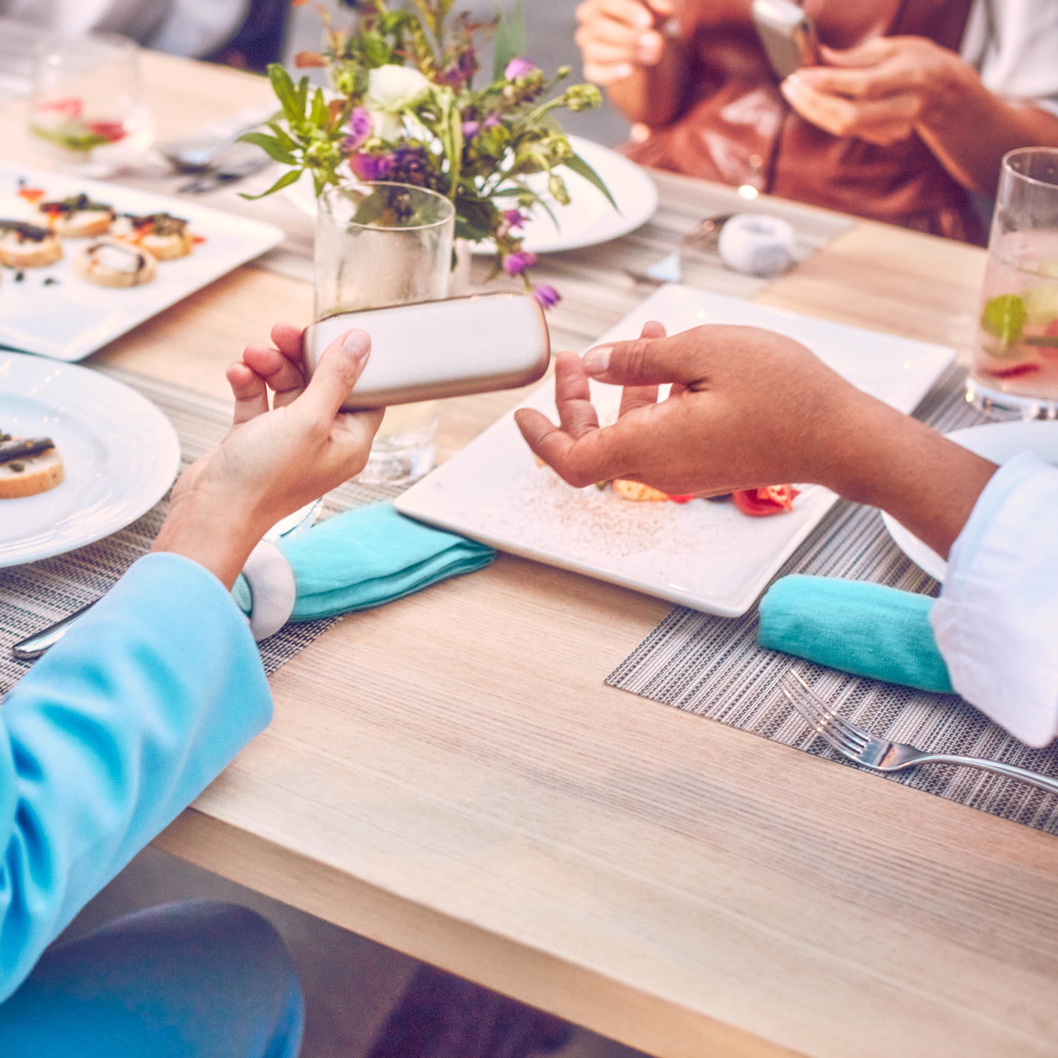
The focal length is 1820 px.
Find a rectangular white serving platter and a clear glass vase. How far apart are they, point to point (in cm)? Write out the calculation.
Rectangular white serving platter: at (658, 531), depth ≈ 97.4 cm
Clear glass vase: at (381, 276), depth ≈ 97.3 cm
Difference in the image plane ≈ 20.1 cm
Depth difference = 97.4 - 97.3 = 0.1 cm
Distance = √(difference in the image plane² + depth difference²) = √(20.1² + 0.1²) = 20.1 cm
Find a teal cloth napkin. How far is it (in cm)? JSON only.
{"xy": [368, 560], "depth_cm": 91.6}
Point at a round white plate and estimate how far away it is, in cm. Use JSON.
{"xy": [569, 218], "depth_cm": 134.8}
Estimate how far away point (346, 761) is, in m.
0.82
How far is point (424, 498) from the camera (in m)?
0.98
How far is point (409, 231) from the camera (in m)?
0.96
